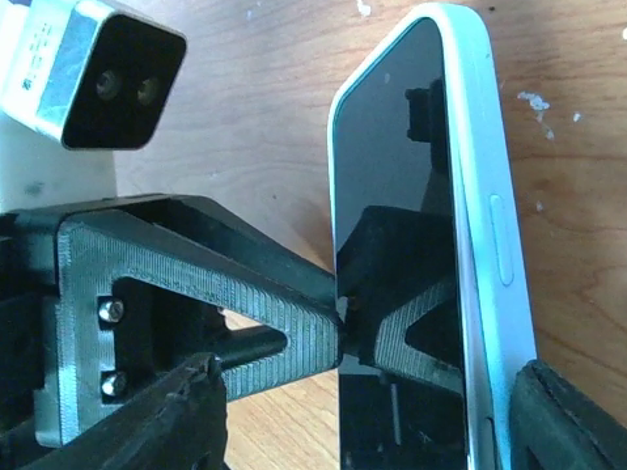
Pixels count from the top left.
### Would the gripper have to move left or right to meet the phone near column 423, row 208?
Going by the photo, right.

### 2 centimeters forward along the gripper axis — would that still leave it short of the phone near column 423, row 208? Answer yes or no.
Yes

